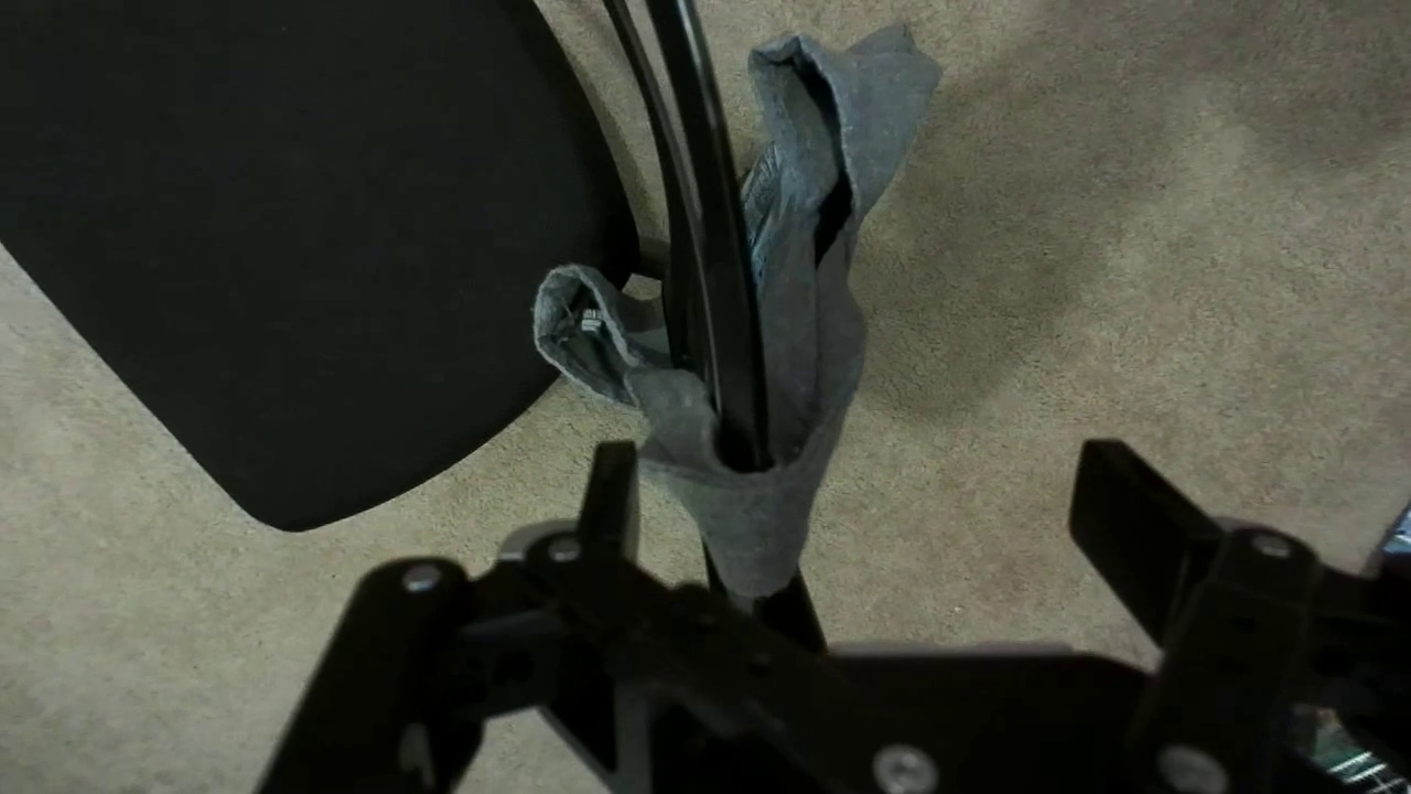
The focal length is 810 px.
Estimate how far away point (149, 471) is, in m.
1.28
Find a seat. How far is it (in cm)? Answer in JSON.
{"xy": [299, 243], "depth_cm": 57.6}
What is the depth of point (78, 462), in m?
1.28
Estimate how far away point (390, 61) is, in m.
0.53
